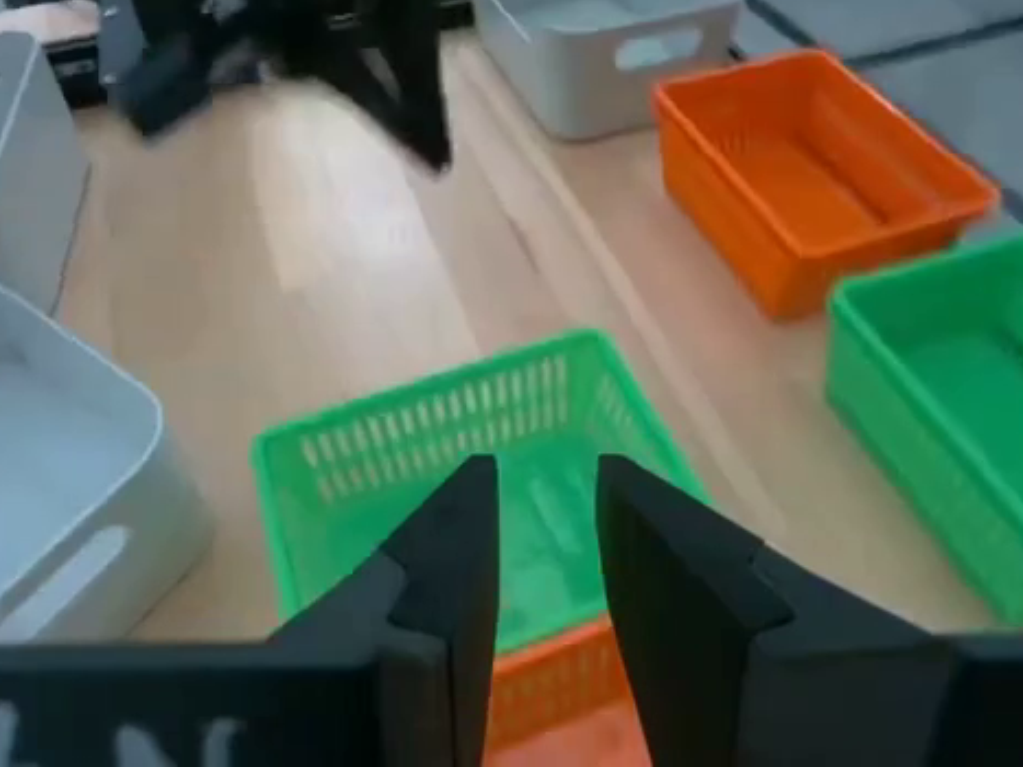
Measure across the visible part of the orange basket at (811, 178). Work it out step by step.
Real size ≈ 12.2 cm
Opposite edges: (710, 240), (887, 99)
Apparent size = √((887 − 710)² + (240 − 99)²) = 226 px
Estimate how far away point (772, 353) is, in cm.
36.2
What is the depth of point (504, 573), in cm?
30.0
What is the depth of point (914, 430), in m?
0.293
